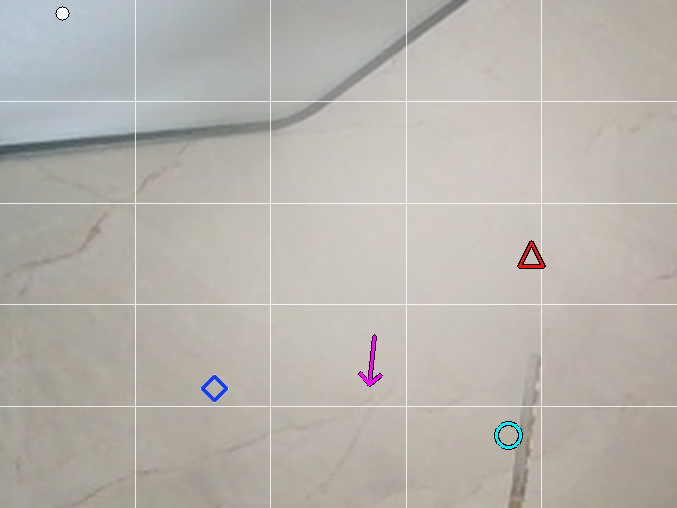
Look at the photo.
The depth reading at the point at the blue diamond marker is 23.7 centimeters.
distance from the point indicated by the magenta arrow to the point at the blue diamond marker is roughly 4.8 centimeters
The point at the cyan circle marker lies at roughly 29.2 centimeters from the camera.
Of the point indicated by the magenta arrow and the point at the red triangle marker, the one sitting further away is the point at the red triangle marker.
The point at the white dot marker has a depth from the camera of 17.3 centimeters.
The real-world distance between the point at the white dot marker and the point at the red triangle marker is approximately 20.4 centimeters.
